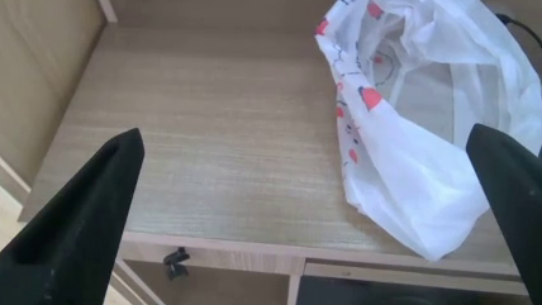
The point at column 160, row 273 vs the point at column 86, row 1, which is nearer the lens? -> The point at column 86, row 1.
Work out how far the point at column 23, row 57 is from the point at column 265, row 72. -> Approx. 294 mm.
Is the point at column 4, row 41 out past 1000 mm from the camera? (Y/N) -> N.
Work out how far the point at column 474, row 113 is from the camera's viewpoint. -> Approx. 528 mm.
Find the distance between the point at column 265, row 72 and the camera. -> Approx. 577 mm.
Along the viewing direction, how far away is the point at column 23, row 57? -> Approx. 477 mm.
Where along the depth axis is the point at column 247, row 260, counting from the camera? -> Approx. 526 mm.
